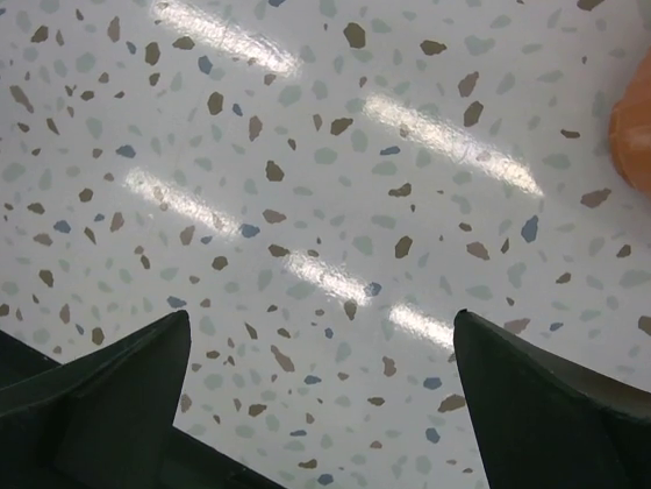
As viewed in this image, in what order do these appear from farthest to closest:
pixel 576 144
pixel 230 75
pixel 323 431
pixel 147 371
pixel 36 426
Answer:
pixel 323 431 > pixel 230 75 > pixel 576 144 > pixel 147 371 > pixel 36 426

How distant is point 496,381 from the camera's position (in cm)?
11.3

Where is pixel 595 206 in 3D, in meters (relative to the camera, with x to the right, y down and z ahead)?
(0.213, -0.030, 0.359)

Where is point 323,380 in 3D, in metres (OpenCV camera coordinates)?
(-0.002, 0.126, 0.421)

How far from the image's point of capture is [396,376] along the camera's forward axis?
16.07 inches

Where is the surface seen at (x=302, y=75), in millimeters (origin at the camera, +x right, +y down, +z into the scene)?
(-19, -140, 383)

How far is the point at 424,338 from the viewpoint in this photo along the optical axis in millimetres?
398

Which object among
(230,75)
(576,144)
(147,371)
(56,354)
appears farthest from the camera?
(56,354)

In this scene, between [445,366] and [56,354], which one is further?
[56,354]

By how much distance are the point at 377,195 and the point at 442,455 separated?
0.806ft

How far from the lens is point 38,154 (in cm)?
43.6

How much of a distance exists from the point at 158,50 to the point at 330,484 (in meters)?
0.431

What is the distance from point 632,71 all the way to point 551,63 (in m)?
0.058

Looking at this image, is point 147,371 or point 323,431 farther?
point 323,431

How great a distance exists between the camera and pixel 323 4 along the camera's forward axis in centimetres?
37.2

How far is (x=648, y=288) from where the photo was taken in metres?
0.360

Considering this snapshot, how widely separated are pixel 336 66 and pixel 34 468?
1.185ft

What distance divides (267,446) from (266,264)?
0.182 metres

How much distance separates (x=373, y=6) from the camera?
1.199 ft

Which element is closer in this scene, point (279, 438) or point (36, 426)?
point (36, 426)

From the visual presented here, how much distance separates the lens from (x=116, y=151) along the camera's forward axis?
16.61 inches

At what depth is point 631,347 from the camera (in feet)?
1.209

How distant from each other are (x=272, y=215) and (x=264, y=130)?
0.239ft
